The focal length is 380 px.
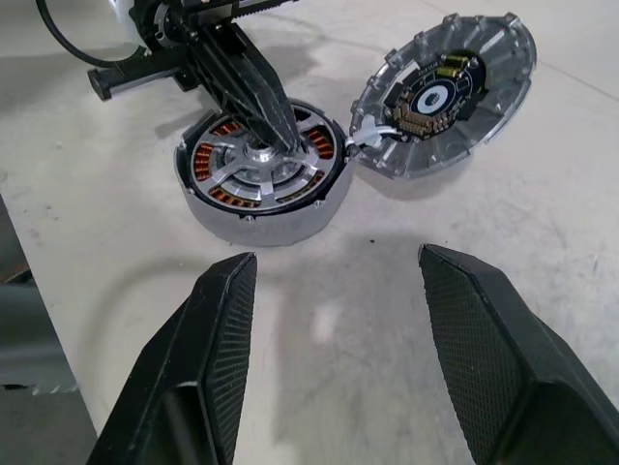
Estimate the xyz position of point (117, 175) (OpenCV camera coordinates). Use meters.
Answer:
(-0.103, -0.031, 0.207)

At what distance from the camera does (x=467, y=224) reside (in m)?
0.190

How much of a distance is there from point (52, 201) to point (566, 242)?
26.3cm

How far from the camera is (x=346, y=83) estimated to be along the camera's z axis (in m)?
0.257

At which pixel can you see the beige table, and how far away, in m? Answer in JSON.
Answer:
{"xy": [543, 194], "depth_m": 0.201}

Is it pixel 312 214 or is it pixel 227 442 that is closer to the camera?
pixel 227 442

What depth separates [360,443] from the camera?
0.137 metres

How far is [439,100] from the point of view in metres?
0.178

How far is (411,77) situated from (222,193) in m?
0.103

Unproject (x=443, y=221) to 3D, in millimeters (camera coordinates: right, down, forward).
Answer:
(69, -6, 190)

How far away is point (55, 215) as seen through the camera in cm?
19.4

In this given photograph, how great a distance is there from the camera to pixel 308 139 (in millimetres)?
192

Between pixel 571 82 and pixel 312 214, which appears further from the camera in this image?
pixel 571 82

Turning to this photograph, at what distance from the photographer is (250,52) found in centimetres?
17.9

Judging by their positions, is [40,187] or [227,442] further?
[40,187]

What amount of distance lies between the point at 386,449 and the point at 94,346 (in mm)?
123

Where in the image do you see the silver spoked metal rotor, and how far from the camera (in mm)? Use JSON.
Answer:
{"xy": [259, 168], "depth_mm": 182}

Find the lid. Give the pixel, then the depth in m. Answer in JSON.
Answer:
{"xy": [444, 91], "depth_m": 0.174}

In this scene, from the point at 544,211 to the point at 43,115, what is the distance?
0.976ft

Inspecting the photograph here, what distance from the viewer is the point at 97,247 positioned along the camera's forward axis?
0.183 metres
